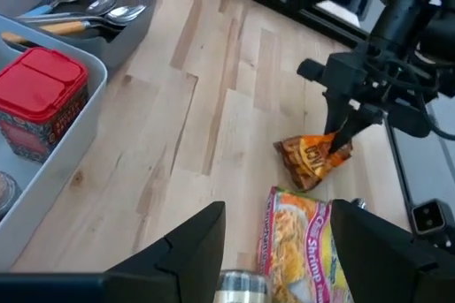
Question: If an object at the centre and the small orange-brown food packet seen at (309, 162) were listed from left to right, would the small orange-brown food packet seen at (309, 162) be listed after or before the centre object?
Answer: after

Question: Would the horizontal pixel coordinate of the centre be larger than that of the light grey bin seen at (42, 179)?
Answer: yes

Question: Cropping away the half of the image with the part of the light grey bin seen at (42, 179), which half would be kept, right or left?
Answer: right

